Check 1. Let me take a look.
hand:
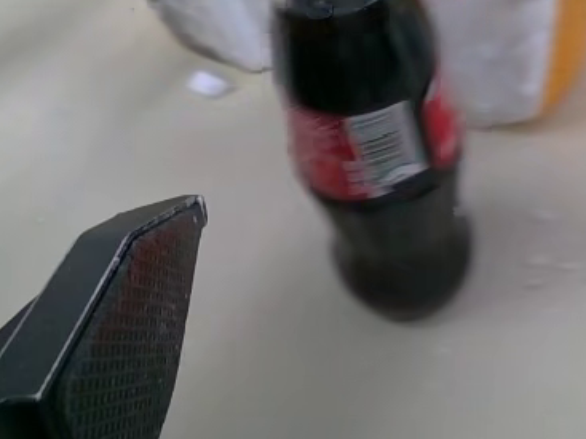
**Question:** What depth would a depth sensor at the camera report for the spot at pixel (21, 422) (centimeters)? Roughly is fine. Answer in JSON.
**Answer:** {"answer_cm": 6}

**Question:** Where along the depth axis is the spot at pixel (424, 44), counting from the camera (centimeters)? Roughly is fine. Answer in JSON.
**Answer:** {"answer_cm": 17}

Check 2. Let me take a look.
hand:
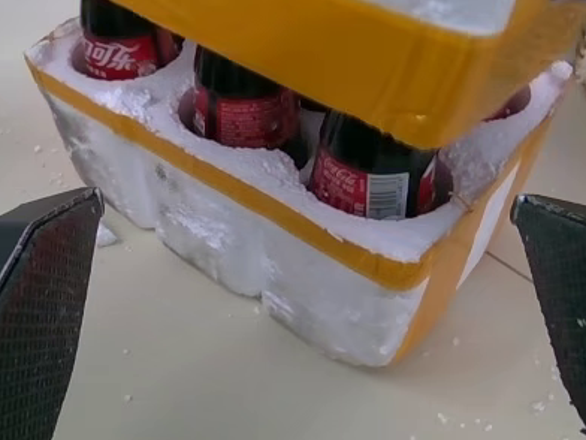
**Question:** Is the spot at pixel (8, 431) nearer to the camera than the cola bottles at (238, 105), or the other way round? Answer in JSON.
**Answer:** {"answer": "spot at pixel (8, 431)"}

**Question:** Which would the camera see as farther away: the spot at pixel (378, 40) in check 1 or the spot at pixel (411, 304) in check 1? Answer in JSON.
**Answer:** {"answer": "spot at pixel (411, 304) in check 1"}

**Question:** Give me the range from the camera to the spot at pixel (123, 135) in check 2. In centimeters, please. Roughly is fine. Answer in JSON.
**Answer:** {"answer_cm": 28}

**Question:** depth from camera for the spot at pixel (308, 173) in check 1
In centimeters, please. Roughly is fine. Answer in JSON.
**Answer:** {"answer_cm": 19}

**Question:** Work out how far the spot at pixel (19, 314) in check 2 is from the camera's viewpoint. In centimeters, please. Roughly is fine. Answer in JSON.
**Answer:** {"answer_cm": 7}

